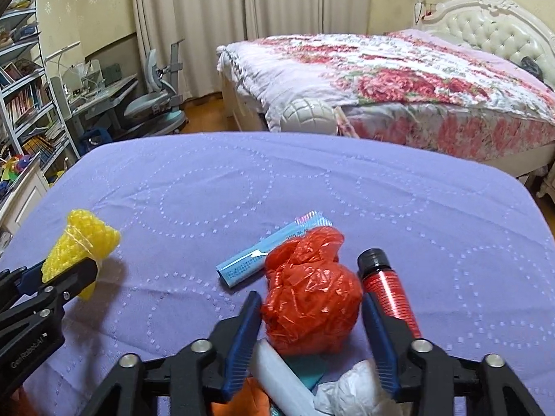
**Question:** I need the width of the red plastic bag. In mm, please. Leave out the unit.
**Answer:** 44

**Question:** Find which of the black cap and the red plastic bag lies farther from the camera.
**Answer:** black cap

